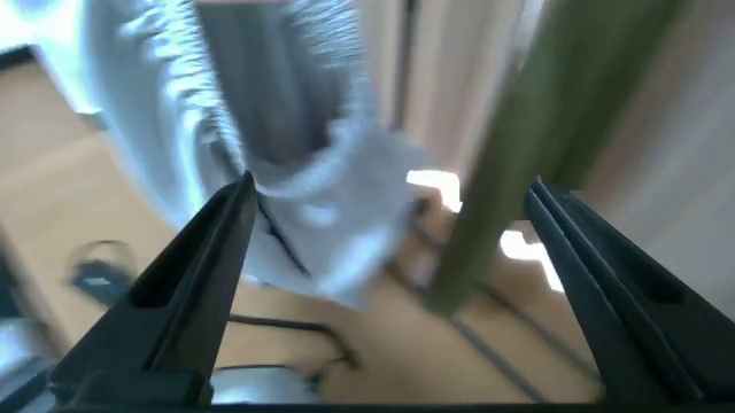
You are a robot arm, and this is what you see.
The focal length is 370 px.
### Give me the depth of the spot at 53,204.
Estimated at 1.40 metres.

### Can you estimate how far the spot at 500,386 is from the spot at 108,202?
Just about 1.47 metres.

### depth of the spot at 80,254
It's 1.27 metres away.

### Tell me how far into the scene the spot at 145,243 sits, measured from the camera.
I'd say 1.28 metres.

### Which sits further from the lens, the spot at 500,386 or the spot at 610,88?
That's the spot at 500,386.

